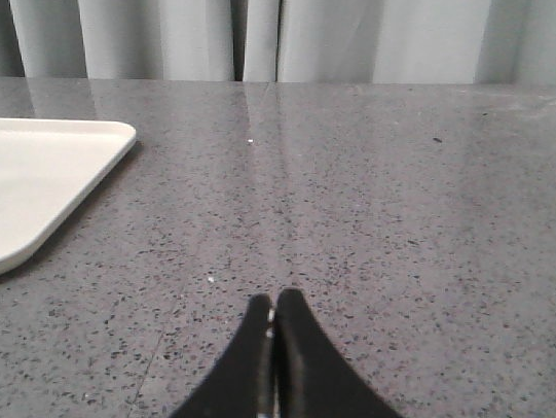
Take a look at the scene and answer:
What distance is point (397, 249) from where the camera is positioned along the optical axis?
29.1 cm

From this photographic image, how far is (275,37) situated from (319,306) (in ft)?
1.435

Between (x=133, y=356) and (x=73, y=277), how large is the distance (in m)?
0.072

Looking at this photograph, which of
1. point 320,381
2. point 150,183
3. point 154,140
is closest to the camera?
point 320,381

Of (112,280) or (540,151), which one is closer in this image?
(112,280)

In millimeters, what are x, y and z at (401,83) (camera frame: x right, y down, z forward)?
(148, -150, 606)

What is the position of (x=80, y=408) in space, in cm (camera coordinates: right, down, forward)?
(-7.5, 7.5, 19.5)

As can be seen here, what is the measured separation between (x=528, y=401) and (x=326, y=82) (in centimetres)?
47.3

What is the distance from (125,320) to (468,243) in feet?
0.631

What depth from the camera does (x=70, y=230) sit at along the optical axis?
12.15 inches

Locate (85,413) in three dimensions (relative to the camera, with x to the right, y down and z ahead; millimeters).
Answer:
(-72, 76, 193)

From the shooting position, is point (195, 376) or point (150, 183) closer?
point (195, 376)

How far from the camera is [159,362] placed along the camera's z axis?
8.46 inches

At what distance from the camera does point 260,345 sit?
9.0cm

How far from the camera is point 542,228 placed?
311 mm

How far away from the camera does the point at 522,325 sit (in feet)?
0.773

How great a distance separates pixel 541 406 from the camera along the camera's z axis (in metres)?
0.197

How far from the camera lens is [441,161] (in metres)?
0.403

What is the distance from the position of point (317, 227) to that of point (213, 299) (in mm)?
89

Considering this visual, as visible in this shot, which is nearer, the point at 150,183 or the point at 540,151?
the point at 150,183

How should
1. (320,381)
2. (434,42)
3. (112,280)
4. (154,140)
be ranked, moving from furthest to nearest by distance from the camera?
(434,42) → (154,140) → (112,280) → (320,381)

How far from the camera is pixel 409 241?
0.979 feet

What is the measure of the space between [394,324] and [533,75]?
52.0 centimetres
